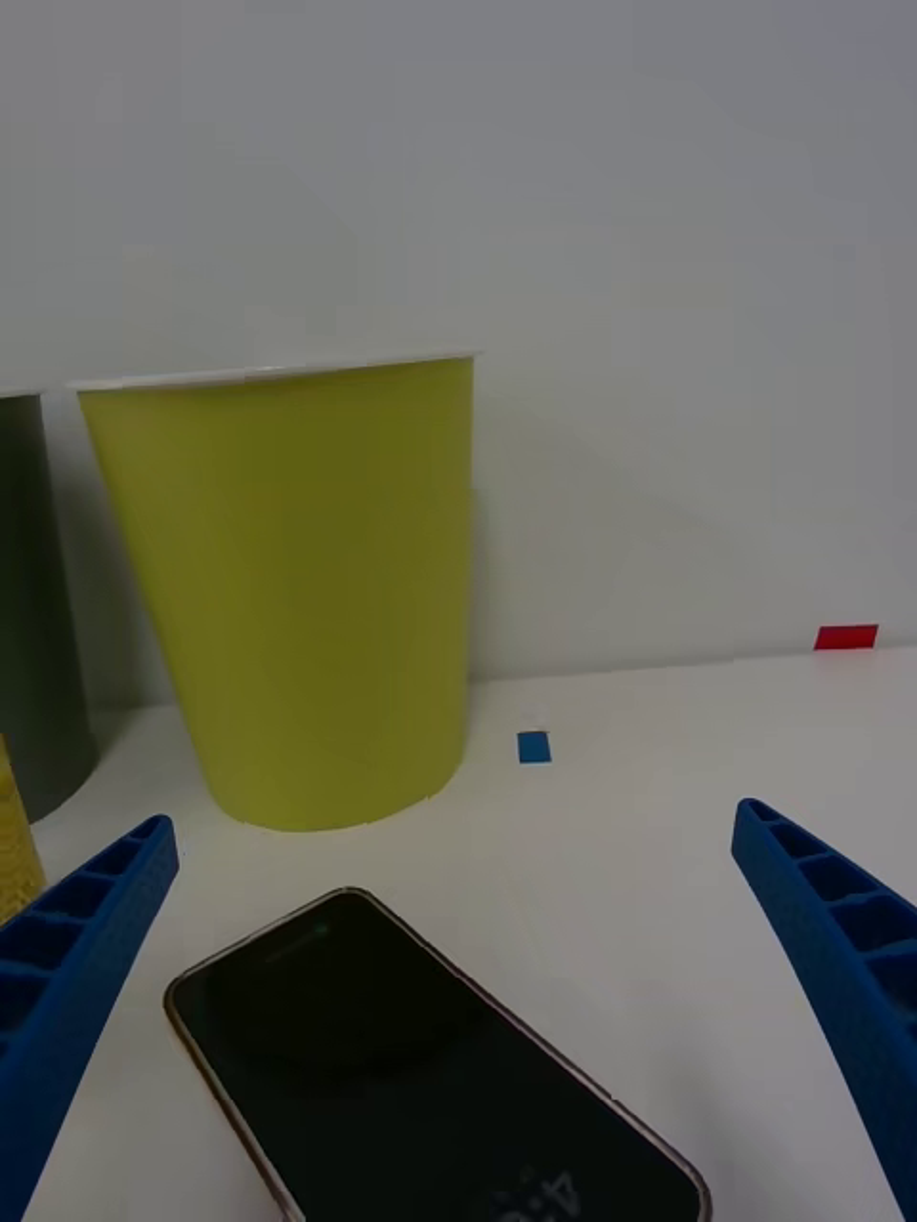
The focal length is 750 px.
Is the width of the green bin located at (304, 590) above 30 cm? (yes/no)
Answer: no
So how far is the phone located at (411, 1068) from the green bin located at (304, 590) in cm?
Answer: 19.9 cm
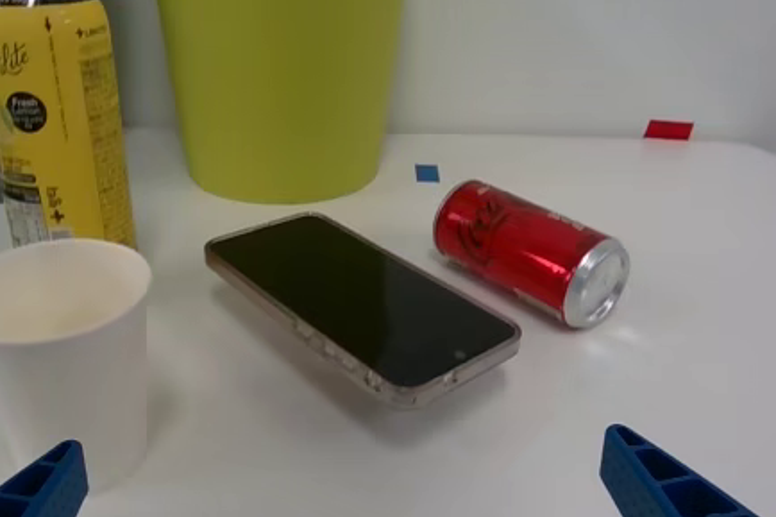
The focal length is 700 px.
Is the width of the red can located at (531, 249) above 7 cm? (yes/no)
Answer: no
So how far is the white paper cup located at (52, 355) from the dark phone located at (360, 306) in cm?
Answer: 14.4 cm
